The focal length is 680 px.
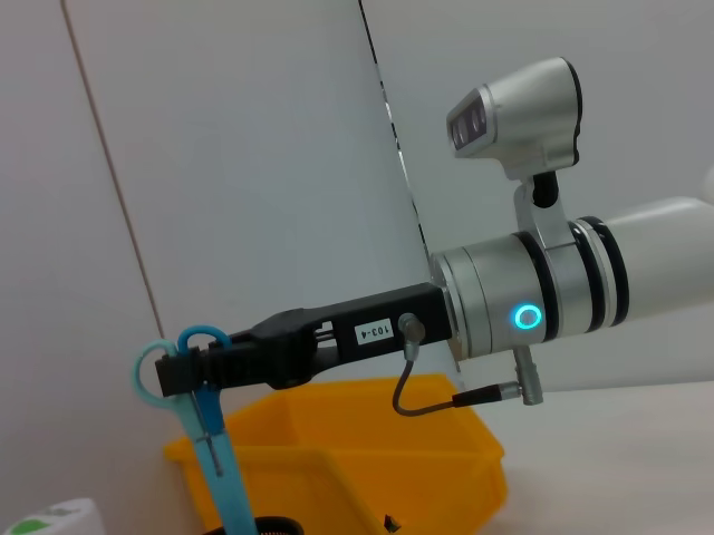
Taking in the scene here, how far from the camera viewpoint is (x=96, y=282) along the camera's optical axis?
0.52 meters

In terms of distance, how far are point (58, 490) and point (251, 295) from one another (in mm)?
233

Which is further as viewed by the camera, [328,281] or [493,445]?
[328,281]

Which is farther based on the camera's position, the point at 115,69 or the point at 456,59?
the point at 456,59

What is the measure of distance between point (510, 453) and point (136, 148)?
43.8 cm

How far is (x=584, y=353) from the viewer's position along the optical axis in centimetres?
77.4

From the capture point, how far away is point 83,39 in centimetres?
55.0

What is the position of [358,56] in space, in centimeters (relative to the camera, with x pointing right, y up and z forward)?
(1.1, 26.0, 82.6)

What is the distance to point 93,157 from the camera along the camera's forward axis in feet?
1.77

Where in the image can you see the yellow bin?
[347,468]

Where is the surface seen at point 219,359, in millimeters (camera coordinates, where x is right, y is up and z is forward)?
(-68, -46, 354)

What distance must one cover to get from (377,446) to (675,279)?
1.031ft

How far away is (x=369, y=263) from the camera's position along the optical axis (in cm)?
78.0

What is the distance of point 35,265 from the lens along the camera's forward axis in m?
0.49

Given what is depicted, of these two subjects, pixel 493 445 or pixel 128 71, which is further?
pixel 128 71

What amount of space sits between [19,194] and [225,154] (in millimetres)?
200

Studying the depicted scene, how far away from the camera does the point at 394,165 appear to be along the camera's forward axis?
846 millimetres

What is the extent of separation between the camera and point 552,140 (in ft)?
1.03
